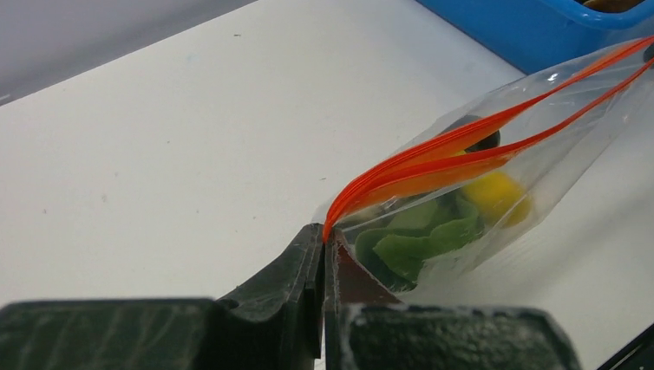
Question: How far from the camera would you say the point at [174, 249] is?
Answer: around 0.418 m

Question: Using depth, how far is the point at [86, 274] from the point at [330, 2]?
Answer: around 0.539 m

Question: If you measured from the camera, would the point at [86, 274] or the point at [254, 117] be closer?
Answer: the point at [86, 274]

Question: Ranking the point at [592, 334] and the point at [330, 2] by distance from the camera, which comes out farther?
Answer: the point at [330, 2]

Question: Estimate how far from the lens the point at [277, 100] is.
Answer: around 0.526 m

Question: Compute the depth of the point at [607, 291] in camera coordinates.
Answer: around 0.343 m

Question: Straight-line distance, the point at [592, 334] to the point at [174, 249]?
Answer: around 0.421 m

